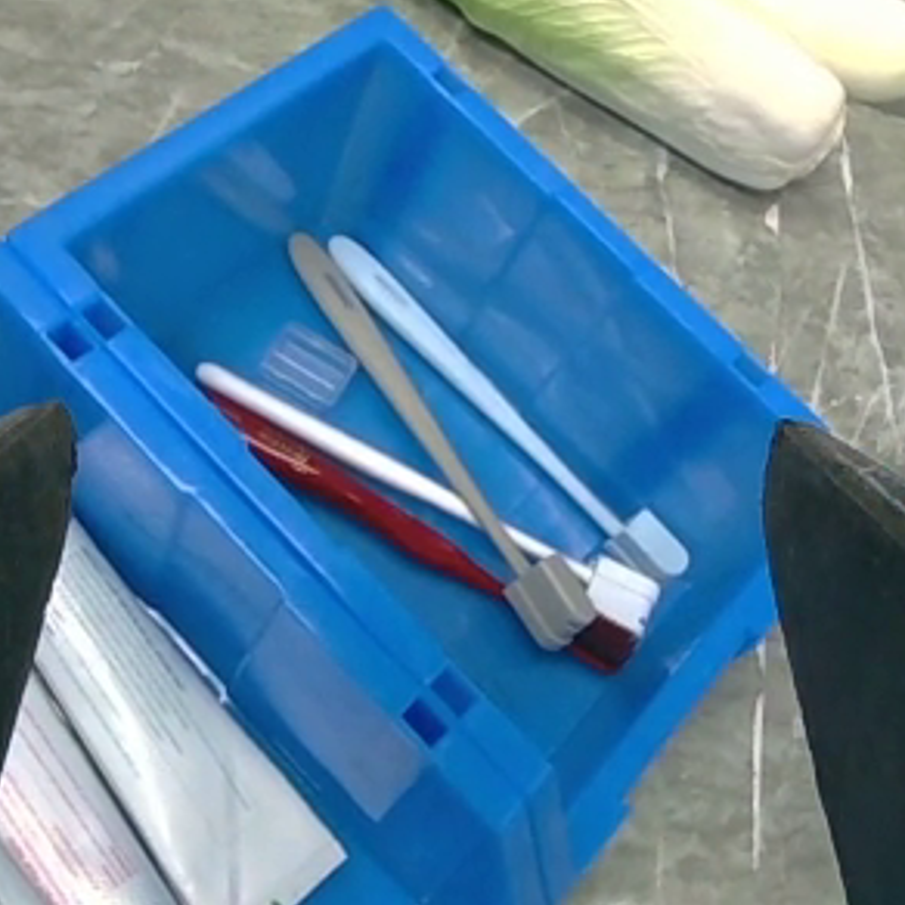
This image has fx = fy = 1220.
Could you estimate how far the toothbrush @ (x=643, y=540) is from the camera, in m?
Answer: Approx. 0.441 m
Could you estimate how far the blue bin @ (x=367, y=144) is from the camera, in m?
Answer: Approx. 0.439 m
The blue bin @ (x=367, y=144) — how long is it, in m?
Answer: Approx. 0.240 m
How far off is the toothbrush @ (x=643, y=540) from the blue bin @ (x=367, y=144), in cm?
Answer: Approx. 17.5 cm
